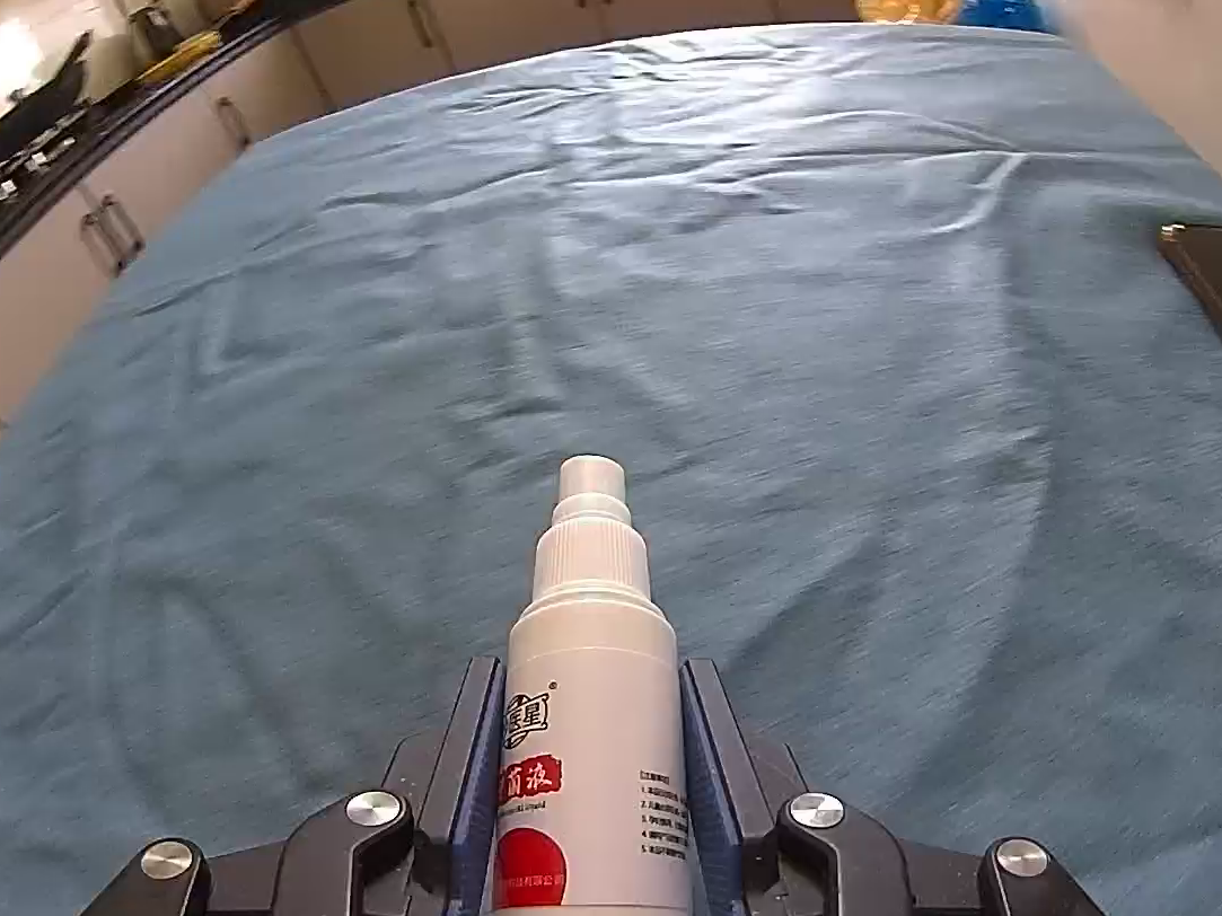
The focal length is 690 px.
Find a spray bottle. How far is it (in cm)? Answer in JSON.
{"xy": [590, 733], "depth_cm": 9.6}
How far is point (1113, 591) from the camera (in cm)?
12.6
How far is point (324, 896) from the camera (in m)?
0.06
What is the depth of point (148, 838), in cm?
14.6
